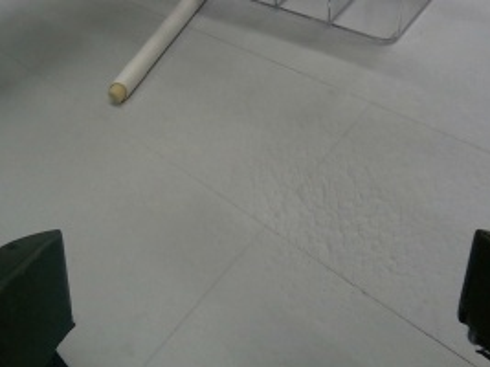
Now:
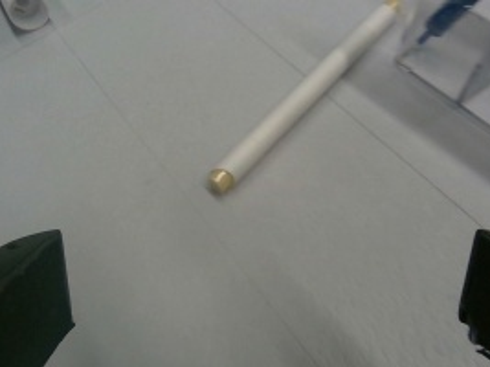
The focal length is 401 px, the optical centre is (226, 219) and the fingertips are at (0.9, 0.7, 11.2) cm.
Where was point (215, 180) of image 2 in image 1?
[113, 92]
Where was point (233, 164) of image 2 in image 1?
[125, 77]
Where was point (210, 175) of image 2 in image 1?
[109, 89]
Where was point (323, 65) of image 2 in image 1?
[177, 9]
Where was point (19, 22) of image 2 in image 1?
out of view
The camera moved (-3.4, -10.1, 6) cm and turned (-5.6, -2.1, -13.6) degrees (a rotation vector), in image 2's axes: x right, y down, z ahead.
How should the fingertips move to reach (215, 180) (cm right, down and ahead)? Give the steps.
Same point in image 1: (113, 92)
Lens distortion: small
With the camera's turn undone = (113, 92) rotated by (5.6, 2.1, 13.6) degrees = (163, 27)
Parallax in y = 27 − 180 = -153 px
Pixels from centre = 27 − 219 = -192 px
Depth = (focal length × move down − pixels from centre × move ahead) / parallax = (401 × (-10.1) − (-192) × 6) / (-153) = (-4050.1 − (-1152)) / (-153) = -2898.1 / (-153) = 18.9 cm
Right of the camera = (x − centre x) × depth / focal length = (215 − 226) × 18.9 / 401 = -0.5 cm
Down from the camera = (y − centre y) × depth / focal length = (180 − 219) × 18.9 / 401 = -1.8 cm
From the fingertips = (right, down, depth) − fingertips = (-0.5, -1.8, 18.9) − (0.9, 0.7, 11.2) = (-1.4, -2.5, 7.7) cm
If I closed now, would that point be between the fingertips? no
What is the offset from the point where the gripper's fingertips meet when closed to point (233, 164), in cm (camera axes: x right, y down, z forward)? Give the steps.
Same point in image 1: (125, 77)
Lens distortion: small
With the camera's turn undone = (125, 77) rotated by (5.6, 2.1, 13.6) degrees = (178, 14)
Parallax in y = 14 − 164 = -150 px
Pixels from centre = 14 − 219 = -205 px
Depth = (focal length × move down − pixels from centre × move ahead) / parallax = (401 × (-10.1) − (-205) × 6) / (-150) = (-4050.1 − (-1230)) / (-150) = -2820.1 / (-150) = 18.8 cm
Right of the camera = (x − centre x) × depth / focal length = (233 − 226) × 18.8 / 401 = 0.3 cm
Down from the camera = (y − centre y) × depth / focal length = (164 − 219) × 18.8 / 401 = -2.6 cm
From the fingertips = (right, down, depth) − fingertips = (0.3, -2.6, 18.8) − (0.9, 0.7, 11.2) = (-0.6, -3.3, 7.6) cm
If I closed now, would that point be between the fingertips? no
